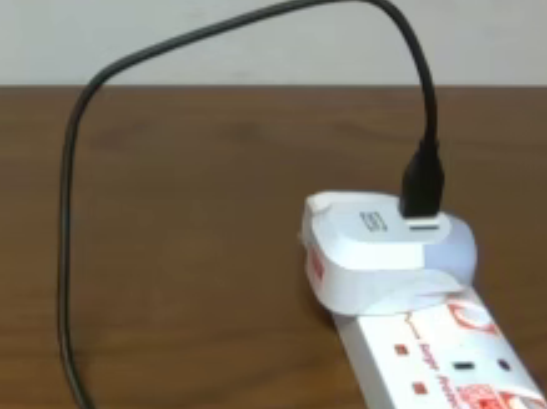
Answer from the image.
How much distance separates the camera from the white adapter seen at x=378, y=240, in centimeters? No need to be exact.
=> 35
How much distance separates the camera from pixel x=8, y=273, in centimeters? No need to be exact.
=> 39
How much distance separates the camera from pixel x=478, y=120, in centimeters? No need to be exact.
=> 60
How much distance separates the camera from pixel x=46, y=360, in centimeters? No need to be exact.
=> 34
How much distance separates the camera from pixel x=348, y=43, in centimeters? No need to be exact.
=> 63
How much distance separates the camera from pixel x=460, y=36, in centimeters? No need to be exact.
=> 64
